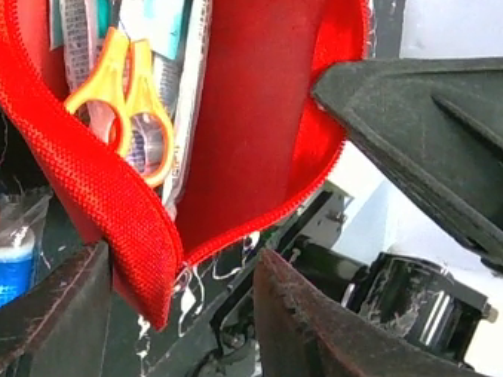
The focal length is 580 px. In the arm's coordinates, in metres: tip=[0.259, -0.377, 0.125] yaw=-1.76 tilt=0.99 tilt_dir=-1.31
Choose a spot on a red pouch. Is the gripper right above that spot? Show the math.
Red pouch: at (291, 8)
Going straight down, the gripper lands at: (166, 250)
Error right in the image ≈ 0.076 m
Error up in the image ≈ 0.047 m
Image right, in the arm's axes = (cos(yaw), sin(yaw)) = (cos(-1.76), sin(-1.76)) = (-0.188, -0.982)
Image up, in the arm's axes = (-sin(yaw), cos(yaw)) = (0.982, -0.188)
Move = error right × image right + error up × image up = 0.076 × (-0.188, -0.982) + 0.047 × (0.982, -0.188) = (0.032, -0.083) m
Target = tip + move = (0.259, -0.377) + (0.032, -0.083) = (0.291, -0.460) m
Distance to move = √(0.032² + (-0.083)²) = 0.089 m
Lined up (within 0.02 m)? 0.089 ≥ 0.02, so no
